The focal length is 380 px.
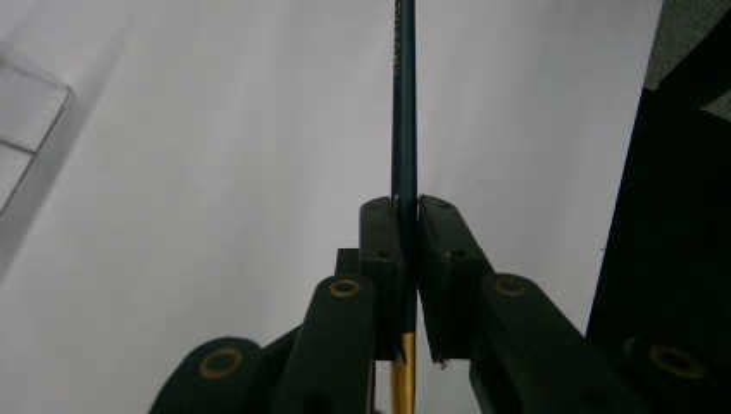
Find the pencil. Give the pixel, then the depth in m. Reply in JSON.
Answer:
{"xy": [402, 104], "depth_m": 0.094}

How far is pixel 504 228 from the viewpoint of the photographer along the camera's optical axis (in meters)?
0.20

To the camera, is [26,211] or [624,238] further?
[624,238]

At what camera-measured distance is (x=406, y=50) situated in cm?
9.4

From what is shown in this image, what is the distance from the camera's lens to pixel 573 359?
4.9 centimetres

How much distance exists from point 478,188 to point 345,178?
0.238 feet

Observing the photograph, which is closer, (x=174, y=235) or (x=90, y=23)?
(x=174, y=235)

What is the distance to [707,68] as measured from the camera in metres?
0.39

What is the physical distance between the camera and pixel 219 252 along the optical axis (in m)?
0.20

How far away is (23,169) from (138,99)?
0.229 ft

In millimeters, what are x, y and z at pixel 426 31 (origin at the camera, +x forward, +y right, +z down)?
(220, 36, -104)

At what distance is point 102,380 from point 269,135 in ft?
0.49

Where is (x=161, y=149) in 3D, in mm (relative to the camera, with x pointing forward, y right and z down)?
(206, -114, -32)

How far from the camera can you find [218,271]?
19.5 centimetres

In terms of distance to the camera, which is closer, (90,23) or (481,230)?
(481,230)

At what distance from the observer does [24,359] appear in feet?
0.61

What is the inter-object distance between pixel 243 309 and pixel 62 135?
0.14 m

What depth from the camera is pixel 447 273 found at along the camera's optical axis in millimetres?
68
